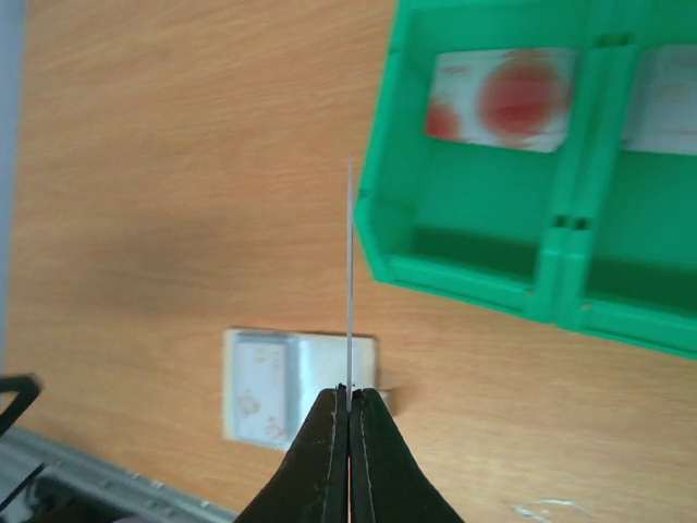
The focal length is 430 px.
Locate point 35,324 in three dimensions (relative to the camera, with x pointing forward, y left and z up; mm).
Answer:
(589, 431, -91)

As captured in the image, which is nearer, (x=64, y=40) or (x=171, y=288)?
(x=171, y=288)

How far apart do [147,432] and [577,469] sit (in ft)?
1.373

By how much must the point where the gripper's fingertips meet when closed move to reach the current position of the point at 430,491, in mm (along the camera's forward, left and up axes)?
(-40, -10, 4)

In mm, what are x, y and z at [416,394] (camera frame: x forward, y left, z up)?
(321, -53, -102)

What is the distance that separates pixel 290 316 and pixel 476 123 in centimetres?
21.8

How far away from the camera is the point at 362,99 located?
1.167ft

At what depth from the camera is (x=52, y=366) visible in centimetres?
56.3

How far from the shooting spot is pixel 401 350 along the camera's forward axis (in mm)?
328

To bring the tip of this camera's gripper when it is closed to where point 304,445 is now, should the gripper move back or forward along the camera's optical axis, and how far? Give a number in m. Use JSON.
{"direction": "back", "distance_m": 0.028}

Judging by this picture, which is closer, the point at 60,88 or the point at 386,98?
the point at 386,98

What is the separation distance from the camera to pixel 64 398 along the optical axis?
21.48 inches

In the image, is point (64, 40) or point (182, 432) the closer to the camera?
point (182, 432)

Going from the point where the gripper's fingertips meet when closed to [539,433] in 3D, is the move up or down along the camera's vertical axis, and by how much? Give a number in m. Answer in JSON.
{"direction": "down", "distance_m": 0.081}

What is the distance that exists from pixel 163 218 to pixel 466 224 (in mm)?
329

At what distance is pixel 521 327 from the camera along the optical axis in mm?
288

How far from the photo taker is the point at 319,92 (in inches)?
14.85

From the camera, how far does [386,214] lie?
284mm

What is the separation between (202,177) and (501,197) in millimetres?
299

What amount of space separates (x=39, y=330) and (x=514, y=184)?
0.627 meters

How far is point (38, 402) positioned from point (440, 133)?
2.054 ft

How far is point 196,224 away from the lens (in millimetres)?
444

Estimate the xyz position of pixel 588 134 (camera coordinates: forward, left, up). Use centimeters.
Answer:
(20.4, -11.7, 5.9)

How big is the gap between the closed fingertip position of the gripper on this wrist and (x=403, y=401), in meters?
0.246

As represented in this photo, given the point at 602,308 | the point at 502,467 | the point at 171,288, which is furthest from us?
the point at 171,288

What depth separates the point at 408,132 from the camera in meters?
0.286

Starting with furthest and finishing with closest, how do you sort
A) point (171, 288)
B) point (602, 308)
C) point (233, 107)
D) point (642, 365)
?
1. point (171, 288)
2. point (233, 107)
3. point (642, 365)
4. point (602, 308)
